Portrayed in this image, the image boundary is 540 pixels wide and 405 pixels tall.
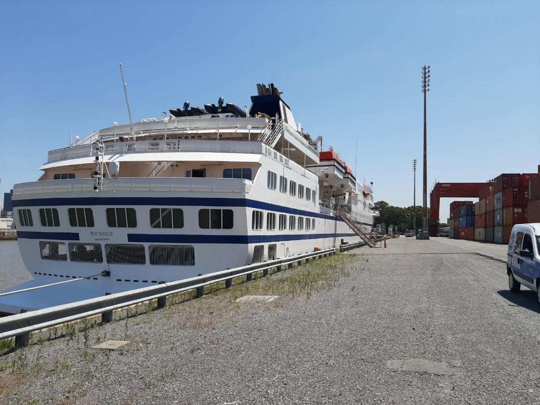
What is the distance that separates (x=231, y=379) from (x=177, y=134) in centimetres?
1761

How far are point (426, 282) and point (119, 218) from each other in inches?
437

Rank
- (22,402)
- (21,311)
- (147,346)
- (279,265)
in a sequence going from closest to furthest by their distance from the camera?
(22,402), (147,346), (21,311), (279,265)

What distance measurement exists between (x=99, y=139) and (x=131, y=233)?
311 inches

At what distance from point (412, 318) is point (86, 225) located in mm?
12318

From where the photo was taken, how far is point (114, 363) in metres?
6.16

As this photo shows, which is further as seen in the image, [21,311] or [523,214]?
[523,214]

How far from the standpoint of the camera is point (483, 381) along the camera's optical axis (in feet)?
17.2

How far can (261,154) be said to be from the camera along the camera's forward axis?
728 inches

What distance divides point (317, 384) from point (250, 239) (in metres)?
11.3

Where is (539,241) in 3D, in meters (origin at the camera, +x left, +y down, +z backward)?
(-6.79, 1.00, -10.74)

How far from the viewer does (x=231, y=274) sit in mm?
13891

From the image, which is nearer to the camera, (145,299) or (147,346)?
(147,346)

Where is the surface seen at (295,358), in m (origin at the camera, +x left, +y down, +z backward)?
(-0.38, 2.29, -6.27)

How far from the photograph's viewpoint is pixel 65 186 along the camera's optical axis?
16.0 m

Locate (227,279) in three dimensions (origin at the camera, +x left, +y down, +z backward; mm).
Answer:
(1343, 2443, -13539)

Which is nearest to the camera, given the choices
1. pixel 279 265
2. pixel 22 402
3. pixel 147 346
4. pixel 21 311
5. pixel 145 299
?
pixel 22 402

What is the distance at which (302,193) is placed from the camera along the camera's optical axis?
1025 inches

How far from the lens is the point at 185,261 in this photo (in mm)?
15672

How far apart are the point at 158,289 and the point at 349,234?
123 feet

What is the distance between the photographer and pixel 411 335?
7.47 meters

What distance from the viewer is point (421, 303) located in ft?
34.9

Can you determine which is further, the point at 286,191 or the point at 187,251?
the point at 286,191
